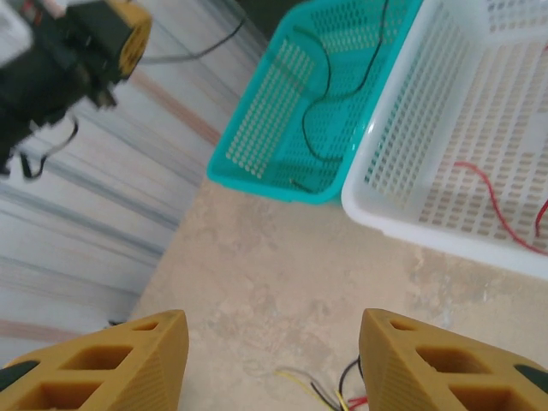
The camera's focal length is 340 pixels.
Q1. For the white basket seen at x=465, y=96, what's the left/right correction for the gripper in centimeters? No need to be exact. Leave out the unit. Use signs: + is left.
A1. -24

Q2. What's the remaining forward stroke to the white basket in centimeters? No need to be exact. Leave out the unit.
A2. 38

